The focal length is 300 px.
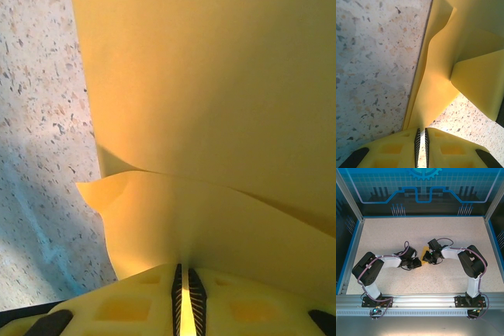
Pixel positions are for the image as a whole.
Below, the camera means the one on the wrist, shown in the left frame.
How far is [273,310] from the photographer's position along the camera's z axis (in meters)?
0.064

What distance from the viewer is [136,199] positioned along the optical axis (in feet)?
0.298

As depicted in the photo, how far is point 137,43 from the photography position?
0.069 m

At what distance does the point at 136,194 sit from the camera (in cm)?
9.0

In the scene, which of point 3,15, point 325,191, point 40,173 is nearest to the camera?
point 325,191

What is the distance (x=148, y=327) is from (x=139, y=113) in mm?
48

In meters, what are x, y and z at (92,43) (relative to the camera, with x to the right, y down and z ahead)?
(-0.019, -0.032, 0.078)

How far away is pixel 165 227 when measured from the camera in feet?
0.290

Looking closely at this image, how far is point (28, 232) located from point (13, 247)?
3.5cm

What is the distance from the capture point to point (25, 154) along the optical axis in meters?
0.127

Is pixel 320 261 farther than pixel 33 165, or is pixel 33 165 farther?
pixel 33 165

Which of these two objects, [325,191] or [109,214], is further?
[109,214]

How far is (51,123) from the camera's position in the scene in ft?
0.345

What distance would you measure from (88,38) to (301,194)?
64 mm

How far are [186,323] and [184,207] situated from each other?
0.159 feet

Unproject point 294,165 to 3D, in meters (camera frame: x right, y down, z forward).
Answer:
(0.025, 0.000, 0.058)

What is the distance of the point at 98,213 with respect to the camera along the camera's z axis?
111 mm

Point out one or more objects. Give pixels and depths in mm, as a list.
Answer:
- paper (246, 93): 58 mm
